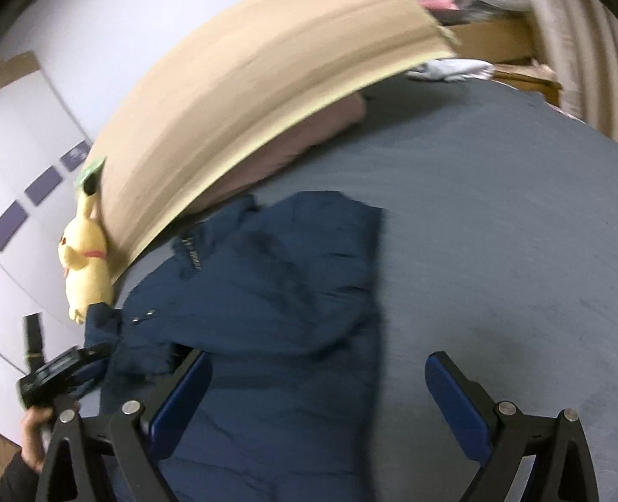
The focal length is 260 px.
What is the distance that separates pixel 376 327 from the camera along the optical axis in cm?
18.6

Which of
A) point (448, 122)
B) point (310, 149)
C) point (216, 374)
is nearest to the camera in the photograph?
point (216, 374)

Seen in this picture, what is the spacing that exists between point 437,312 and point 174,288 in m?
0.360

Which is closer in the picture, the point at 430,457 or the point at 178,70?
the point at 430,457

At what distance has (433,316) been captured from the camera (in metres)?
0.183

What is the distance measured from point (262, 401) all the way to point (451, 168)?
13.18 inches

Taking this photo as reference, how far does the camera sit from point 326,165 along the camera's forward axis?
0.451 metres

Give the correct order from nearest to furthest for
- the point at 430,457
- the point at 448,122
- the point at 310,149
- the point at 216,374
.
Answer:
the point at 430,457 < the point at 216,374 < the point at 448,122 < the point at 310,149

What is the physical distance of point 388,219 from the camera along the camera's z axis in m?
0.284

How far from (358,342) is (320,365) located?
0.032m

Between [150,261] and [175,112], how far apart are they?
0.338 meters

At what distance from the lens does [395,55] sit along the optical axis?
0.305m

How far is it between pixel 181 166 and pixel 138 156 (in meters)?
0.125

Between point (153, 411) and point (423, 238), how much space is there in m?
0.249

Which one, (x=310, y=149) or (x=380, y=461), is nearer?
(x=380, y=461)

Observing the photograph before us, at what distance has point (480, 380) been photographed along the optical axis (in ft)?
0.430

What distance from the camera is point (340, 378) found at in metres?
0.165

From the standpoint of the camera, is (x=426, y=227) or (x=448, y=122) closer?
(x=426, y=227)

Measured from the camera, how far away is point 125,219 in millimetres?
513

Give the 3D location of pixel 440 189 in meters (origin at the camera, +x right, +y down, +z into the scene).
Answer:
(0.153, -0.074, 0.277)

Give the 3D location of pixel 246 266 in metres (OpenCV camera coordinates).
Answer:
(-0.069, 0.016, 0.284)

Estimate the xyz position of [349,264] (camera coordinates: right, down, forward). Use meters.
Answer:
(0.035, 0.012, 0.228)

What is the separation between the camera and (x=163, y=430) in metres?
0.058
